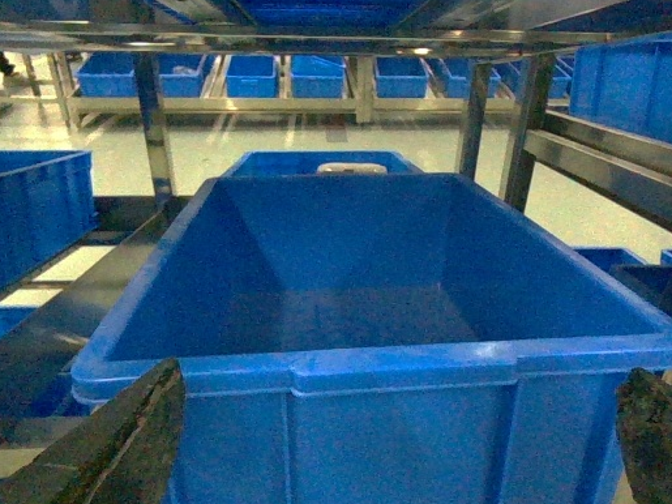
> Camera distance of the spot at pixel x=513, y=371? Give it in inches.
10.5 inches
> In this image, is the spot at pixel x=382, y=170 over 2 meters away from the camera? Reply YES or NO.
NO
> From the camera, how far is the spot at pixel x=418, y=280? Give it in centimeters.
76.5 centimeters
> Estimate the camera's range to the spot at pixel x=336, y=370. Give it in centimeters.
26.1 centimeters
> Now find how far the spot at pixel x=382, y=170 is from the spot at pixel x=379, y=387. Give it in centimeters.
75.3 centimeters
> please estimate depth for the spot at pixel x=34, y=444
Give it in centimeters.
46.8 centimeters
